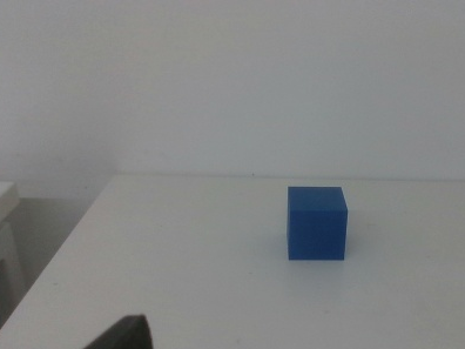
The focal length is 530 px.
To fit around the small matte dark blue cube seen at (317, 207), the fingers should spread 5.1 cm.
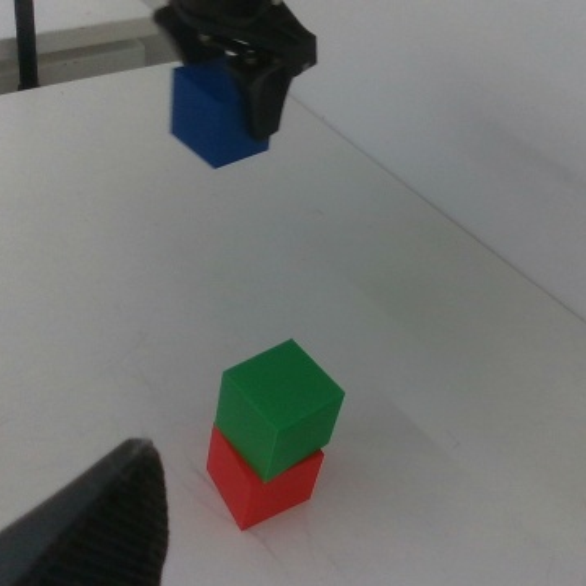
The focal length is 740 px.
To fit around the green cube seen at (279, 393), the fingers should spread 7.0 cm.
